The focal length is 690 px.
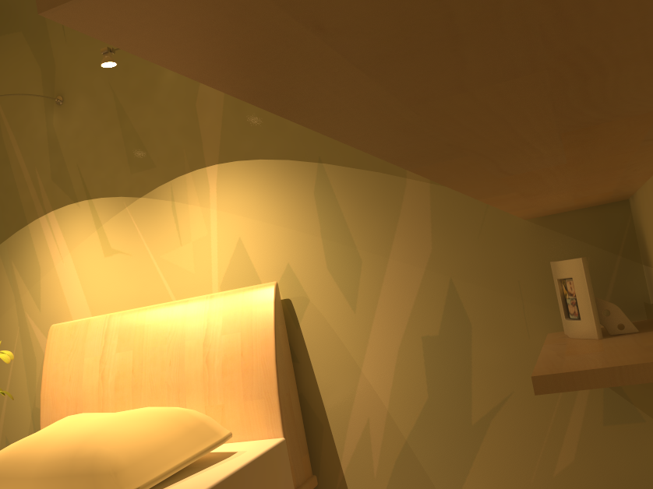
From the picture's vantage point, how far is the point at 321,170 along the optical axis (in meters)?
2.42

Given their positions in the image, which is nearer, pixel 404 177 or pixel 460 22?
pixel 460 22

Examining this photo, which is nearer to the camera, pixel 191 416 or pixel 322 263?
pixel 191 416

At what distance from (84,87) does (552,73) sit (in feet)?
8.67

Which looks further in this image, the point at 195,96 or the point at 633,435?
the point at 195,96

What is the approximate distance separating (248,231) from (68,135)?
913mm

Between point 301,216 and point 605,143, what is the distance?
1701 mm

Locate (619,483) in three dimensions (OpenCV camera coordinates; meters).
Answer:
(0.88, 0.72, 2.09)

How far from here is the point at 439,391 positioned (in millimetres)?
2275

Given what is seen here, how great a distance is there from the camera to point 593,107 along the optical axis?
0.57 meters

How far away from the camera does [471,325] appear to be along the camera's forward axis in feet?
7.36

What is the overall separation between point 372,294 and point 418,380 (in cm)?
32

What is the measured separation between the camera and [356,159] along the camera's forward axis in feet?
7.79

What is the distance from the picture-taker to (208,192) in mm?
2572

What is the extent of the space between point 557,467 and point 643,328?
1.80ft

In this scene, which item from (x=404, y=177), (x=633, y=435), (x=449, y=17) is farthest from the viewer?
(x=404, y=177)

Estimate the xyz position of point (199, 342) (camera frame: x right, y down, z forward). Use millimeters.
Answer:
(-452, 347, 2434)

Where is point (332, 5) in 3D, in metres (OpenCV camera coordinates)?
(0.00, -0.09, 0.27)

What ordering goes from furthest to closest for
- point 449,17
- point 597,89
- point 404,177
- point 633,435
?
point 404,177, point 633,435, point 597,89, point 449,17

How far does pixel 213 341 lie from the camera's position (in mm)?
2411

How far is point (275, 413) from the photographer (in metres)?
2.26

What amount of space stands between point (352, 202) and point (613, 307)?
35.8 inches

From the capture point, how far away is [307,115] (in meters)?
0.42
